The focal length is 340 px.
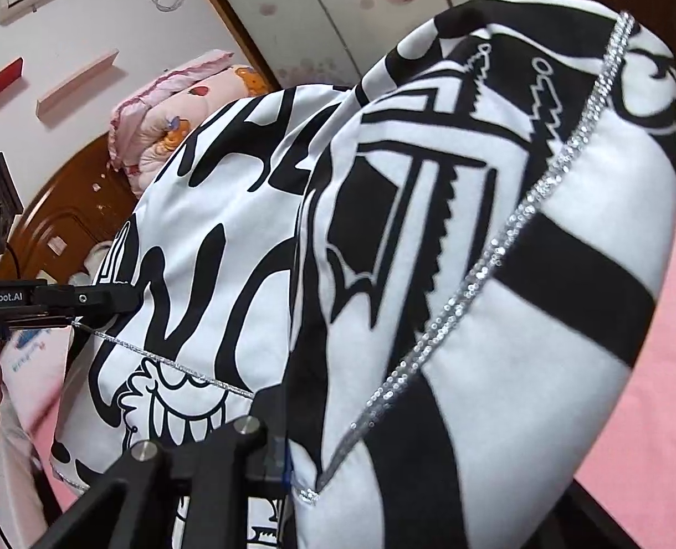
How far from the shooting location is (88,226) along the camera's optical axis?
118.4cm

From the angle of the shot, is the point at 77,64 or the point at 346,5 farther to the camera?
the point at 346,5

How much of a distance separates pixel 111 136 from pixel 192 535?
1482 millimetres

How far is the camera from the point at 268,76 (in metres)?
2.133

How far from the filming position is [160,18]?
141.3cm

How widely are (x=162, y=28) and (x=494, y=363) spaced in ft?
7.555

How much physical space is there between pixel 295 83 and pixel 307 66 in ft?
0.613

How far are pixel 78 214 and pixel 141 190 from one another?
315 mm

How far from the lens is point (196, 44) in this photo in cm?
165.8

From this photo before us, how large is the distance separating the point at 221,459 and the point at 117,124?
1354 millimetres

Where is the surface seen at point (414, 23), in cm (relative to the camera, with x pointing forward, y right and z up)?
(149.4, 43.1, 140.0)

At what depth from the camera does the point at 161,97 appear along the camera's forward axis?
103.9 centimetres

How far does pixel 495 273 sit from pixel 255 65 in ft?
8.407

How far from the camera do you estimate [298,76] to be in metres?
2.087

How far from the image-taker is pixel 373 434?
0.212ft

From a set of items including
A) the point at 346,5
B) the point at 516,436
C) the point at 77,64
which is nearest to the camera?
the point at 516,436

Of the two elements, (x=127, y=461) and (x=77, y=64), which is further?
(x=77, y=64)

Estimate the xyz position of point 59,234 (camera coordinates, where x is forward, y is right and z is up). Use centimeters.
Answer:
(107.3, -117.0, 16.5)

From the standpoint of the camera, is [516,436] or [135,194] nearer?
[516,436]

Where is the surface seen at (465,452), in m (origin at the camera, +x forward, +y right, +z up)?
(0.053, 0.023, -0.032)

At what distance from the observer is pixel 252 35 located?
1918 millimetres

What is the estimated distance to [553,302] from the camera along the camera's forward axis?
0.053 m

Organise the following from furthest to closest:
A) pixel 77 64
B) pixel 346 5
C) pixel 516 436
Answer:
pixel 346 5
pixel 77 64
pixel 516 436
